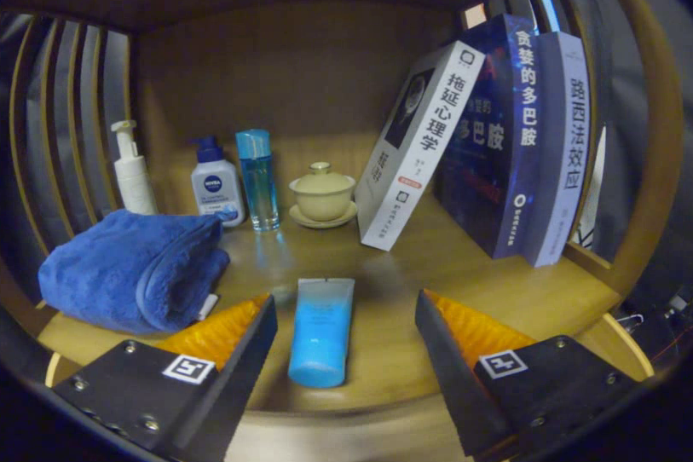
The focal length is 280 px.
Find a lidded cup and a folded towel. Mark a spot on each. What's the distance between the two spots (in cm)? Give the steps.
Lidded cup: pixel (323, 191), depth ≈ 31.4 cm
Folded towel: pixel (136, 268), depth ≈ 14.7 cm
Difference in the image plane ≈ 13.5 cm
Depth difference = 31.4 - 14.7 = 16.7 cm
Straight-line distance = √(difference in the image plane² + depth difference²) = √(13.5² + 16.7²) = 21.5 cm
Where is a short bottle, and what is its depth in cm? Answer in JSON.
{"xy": [216, 182], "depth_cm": 32.8}
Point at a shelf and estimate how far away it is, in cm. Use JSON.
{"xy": [394, 336], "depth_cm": 16.7}
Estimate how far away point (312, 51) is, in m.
0.349
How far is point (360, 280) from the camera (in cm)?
23.6
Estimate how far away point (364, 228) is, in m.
0.288
